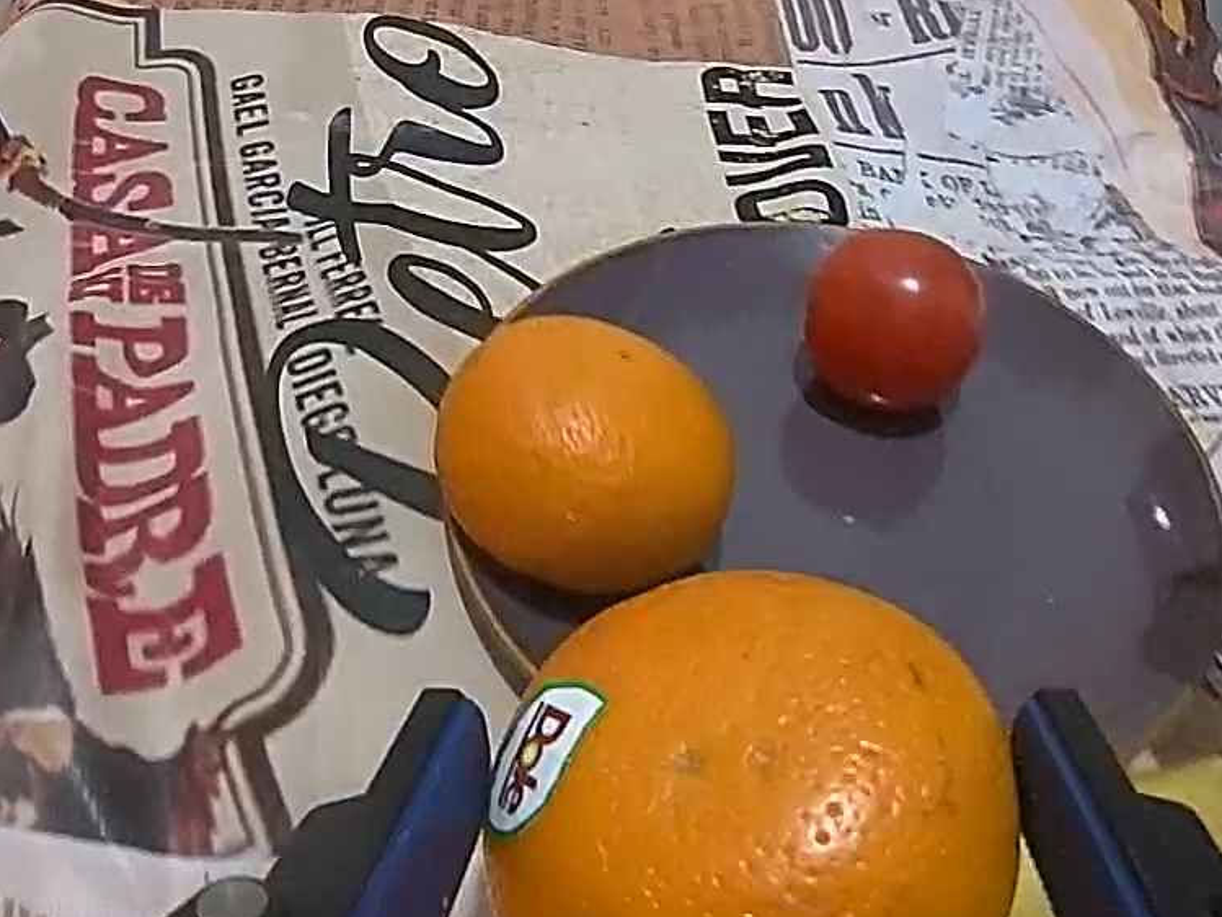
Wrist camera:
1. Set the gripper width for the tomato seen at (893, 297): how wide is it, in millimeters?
About 45 millimeters, judging by the image.
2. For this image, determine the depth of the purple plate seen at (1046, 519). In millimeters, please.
Its depth is about 252 millimeters.
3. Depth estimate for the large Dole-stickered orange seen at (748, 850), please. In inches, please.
The camera is 3.7 inches from the large Dole-stickered orange seen at (748, 850).
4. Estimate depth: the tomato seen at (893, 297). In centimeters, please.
The camera is 24.8 centimeters from the tomato seen at (893, 297).
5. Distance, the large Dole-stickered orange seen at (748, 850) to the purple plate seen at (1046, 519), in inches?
6.9 inches or so.
